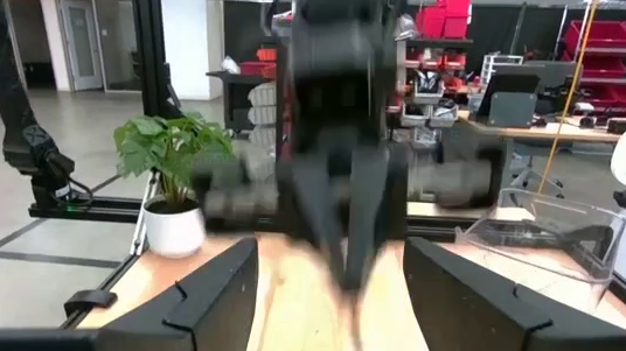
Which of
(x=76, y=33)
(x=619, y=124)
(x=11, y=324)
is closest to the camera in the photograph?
(x=11, y=324)

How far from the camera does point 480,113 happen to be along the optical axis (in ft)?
7.46

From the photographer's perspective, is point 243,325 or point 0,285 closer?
point 243,325

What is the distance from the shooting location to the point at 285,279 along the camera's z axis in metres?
0.57

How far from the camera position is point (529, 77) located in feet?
7.10

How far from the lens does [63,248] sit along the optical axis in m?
2.29

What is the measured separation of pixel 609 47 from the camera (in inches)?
178.01

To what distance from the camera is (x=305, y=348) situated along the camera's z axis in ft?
1.43

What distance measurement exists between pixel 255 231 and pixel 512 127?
1977 mm

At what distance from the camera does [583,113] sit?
2730 mm

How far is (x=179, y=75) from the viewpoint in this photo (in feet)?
16.57

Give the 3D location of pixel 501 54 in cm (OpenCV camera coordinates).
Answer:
(231.9, -149.4, 480.4)

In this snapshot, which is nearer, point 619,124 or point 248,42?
point 619,124

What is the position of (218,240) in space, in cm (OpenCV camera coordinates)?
(-17.1, 11.9, 67.3)

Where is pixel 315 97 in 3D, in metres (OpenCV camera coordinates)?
(0.001, -0.045, 0.222)

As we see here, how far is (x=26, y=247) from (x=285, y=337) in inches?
101.06

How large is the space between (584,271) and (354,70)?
623mm

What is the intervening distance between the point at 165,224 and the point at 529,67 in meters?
2.29

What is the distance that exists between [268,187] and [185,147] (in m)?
0.37

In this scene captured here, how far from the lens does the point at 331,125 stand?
23.5 cm

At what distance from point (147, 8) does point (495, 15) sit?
16.571 feet

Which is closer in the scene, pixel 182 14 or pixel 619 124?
pixel 619 124

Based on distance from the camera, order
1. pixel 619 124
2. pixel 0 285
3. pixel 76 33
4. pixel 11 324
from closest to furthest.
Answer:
pixel 11 324 → pixel 0 285 → pixel 619 124 → pixel 76 33
